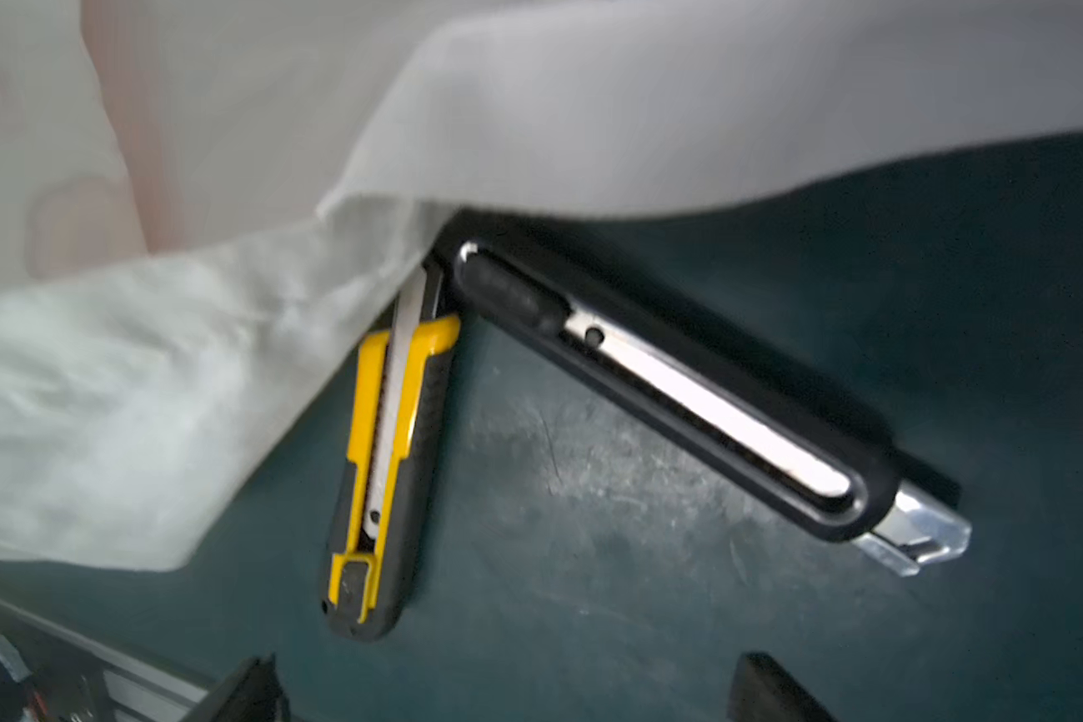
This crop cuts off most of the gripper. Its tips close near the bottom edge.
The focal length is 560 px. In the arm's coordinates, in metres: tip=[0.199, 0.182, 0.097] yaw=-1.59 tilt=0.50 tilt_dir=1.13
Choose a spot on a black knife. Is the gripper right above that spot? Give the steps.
Black knife: pixel (692, 393)
Spot straight below the gripper: (632, 484)
Offset right in the image ≈ 0.015 m
Offset up in the image ≈ 0.030 m
Image right, in the arm's axes = (cos(yaw), sin(yaw)) = (cos(-1.59), sin(-1.59)) = (-0.019, -1.000)
Image up, in the arm's axes = (-sin(yaw), cos(yaw)) = (1.000, -0.019)
Move = offset right * image right + offset up * image up = 0.015 * (-0.019, -1.000) + 0.030 * (1.000, -0.019) = (0.030, -0.016) m
New position = tip + move = (0.199, 0.182) + (0.030, -0.016) = (0.229, 0.166) m
Length of the move = sqrt(0.030^2 + (-0.016)^2) = 0.034 m
Lined up (within 0.02 m)? 0.034 >= 0.02, so no
